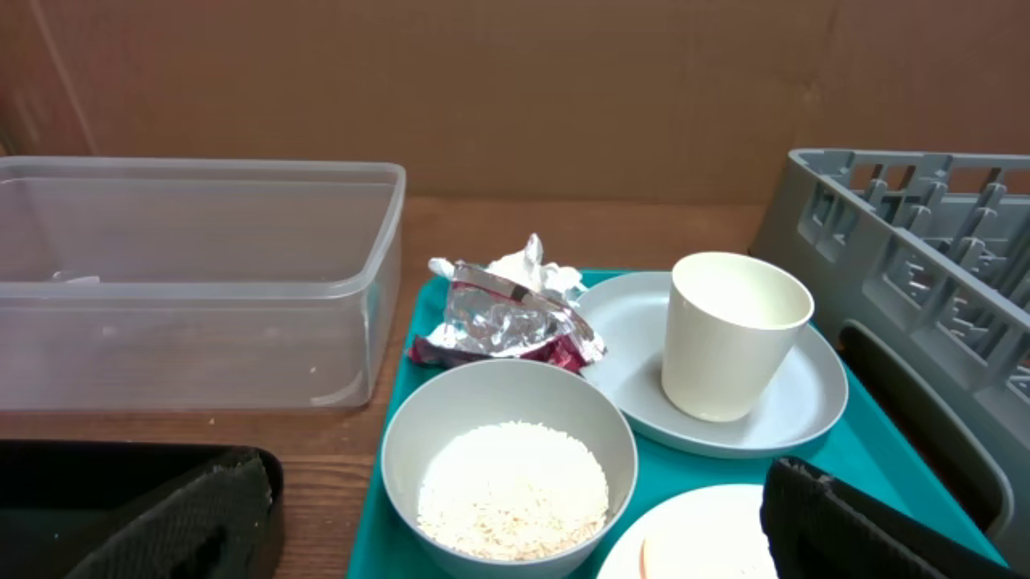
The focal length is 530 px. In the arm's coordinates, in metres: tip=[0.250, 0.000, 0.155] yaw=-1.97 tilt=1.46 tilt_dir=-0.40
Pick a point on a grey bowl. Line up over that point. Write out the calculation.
Grey bowl: pixel (499, 391)
Where the gripper would land: below the image
Gap right in the image ≈ -0.002 m
Gap up in the image ≈ 0.162 m
Image right, in the arm's axes = (cos(yaw), sin(yaw)) = (cos(-1.97), sin(-1.97)) = (-0.389, -0.921)
Image up, in the arm's axes = (-sin(yaw), cos(yaw)) = (0.921, -0.389)
Move = gap right × image right + gap up × image up = -0.002 × (-0.389, -0.921) + 0.162 × (0.921, -0.389) = (0.150, -0.061) m
Goal = tip + move = (0.250, 0.000) + (0.150, -0.061) = (0.400, -0.061) m
Distance to move = √(0.150² + (-0.061)²) = 0.162 m
Lined up before moving (within 0.02 m)? 0.162 ≥ 0.02, so no
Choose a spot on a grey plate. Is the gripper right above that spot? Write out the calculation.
Grey plate: pixel (802, 402)
Where the gripper would land: below the image
Gap right in the image ≈ 0.195 m
Gap up in the image ≈ 0.185 m
Image right, in the arm's axes = (cos(yaw), sin(yaw)) = (cos(-1.97), sin(-1.97)) = (-0.389, -0.921)
Image up, in the arm's axes = (-sin(yaw), cos(yaw)) = (0.921, -0.389)
Move = gap right × image right + gap up × image up = 0.195 × (-0.389, -0.921) + 0.185 × (0.921, -0.389) = (0.095, -0.252) m
Goal = tip + move = (0.250, 0.000) + (0.095, -0.252) = (0.345, -0.252) m
Distance to move = √(0.095² + (-0.252)²) = 0.269 m
Lined up (within 0.02 m)? 0.269 ≥ 0.02, so no
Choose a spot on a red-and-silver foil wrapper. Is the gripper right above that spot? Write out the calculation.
Red-and-silver foil wrapper: pixel (506, 322)
Where the gripper would land: below the image
Gap right in the image ≈ 0.000 m
Gap up in the image ≈ 0.216 m
Image right, in the arm's axes = (cos(yaw), sin(yaw)) = (cos(-1.97), sin(-1.97)) = (-0.389, -0.921)
Image up, in the arm's axes = (-sin(yaw), cos(yaw)) = (0.921, -0.389)
Move = gap right × image right + gap up × image up = 0.000 × (-0.389, -0.921) + 0.216 × (0.921, -0.389) = (0.199, -0.084) m
Goal = tip + move = (0.250, 0.000) + (0.199, -0.084) = (0.449, -0.084) m
Distance to move = √(0.199² + (-0.084)²) = 0.216 m
Lined up (within 0.02 m)? 0.216 ≥ 0.02, so no
